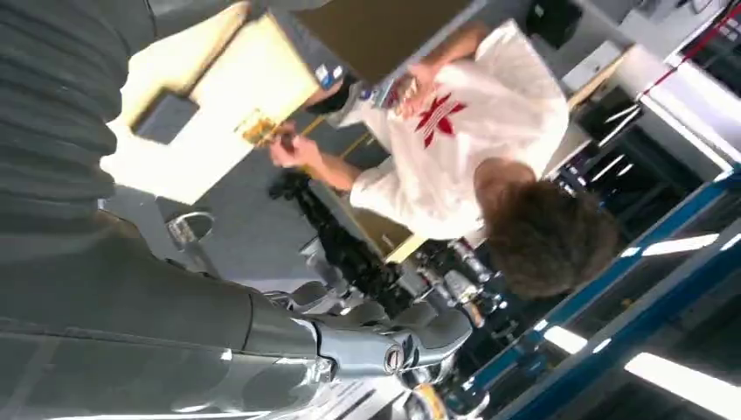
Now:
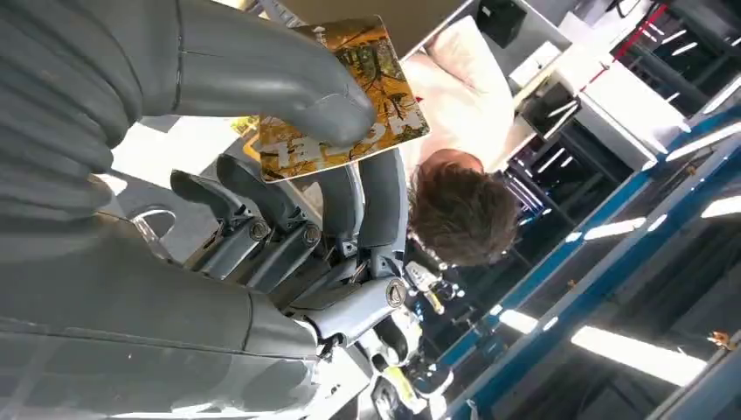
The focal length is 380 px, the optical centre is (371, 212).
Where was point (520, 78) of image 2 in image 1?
[574, 81]
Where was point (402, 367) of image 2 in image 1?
[434, 386]
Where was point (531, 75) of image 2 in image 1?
[587, 78]
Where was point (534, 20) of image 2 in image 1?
[592, 19]
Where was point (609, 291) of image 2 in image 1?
[672, 314]
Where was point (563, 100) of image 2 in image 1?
[623, 104]
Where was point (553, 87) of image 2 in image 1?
[612, 90]
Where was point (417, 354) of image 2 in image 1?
[451, 372]
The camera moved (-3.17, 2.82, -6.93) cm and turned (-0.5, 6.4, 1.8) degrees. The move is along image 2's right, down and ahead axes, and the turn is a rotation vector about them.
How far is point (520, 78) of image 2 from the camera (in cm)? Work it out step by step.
Same point in image 1: (574, 81)
Lens distortion: small
Corrected for the turn = (574, 81) rotated by (0.5, -6.4, -1.8) degrees = (519, 79)
Disparity in x = 519 − 520 = -1 px, too small to triangulate
Depth by eye ≈ 278.2 cm
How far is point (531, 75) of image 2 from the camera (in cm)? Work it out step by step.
Same point in image 1: (587, 78)
Lens distortion: small
Corrected for the turn = (587, 78) rotated by (0.5, -6.4, -1.8) degrees = (531, 76)
Disparity in y = 76 − 75 = 1 px, too small to triangulate
Depth by eye ≈ 275.7 cm
